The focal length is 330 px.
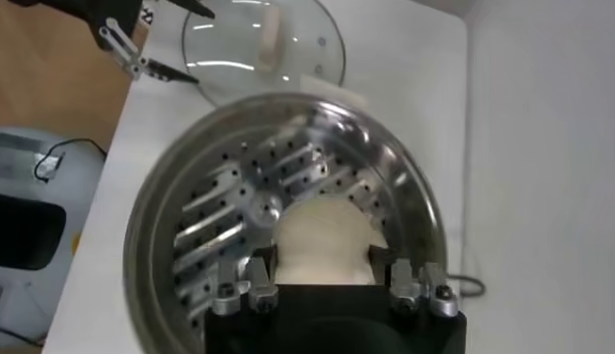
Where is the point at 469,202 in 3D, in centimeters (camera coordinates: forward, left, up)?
(58.6, -28.7, -4.4)

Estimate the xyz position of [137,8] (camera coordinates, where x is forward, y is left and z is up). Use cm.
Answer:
(37.7, 19.4, 19.2)

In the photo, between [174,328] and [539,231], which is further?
[539,231]

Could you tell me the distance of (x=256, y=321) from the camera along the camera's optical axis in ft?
0.448

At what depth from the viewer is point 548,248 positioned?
0.427 metres

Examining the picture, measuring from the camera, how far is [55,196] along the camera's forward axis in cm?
89.6

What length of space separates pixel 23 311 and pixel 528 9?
1265mm

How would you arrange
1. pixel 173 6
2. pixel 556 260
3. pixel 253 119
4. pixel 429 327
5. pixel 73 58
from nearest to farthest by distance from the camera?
pixel 429 327 < pixel 253 119 < pixel 556 260 < pixel 173 6 < pixel 73 58

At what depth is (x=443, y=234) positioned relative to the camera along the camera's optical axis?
0.324m

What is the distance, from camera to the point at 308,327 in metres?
0.132

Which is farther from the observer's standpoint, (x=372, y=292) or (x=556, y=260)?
(x=556, y=260)

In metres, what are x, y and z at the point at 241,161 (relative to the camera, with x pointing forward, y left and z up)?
(0.374, 0.074, 0.017)

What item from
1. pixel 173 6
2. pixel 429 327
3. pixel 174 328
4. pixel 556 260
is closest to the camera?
pixel 429 327

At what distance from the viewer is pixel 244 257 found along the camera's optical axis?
0.349 meters

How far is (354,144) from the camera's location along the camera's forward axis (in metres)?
0.384

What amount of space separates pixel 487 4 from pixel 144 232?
727mm

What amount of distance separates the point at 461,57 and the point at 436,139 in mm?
196

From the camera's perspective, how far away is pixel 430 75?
2.092 feet

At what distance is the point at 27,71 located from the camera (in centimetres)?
118.0

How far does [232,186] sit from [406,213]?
19.0cm

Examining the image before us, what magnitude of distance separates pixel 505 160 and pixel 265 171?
1.297ft

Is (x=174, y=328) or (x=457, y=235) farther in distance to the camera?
(x=457, y=235)

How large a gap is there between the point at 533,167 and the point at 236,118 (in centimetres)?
42.1
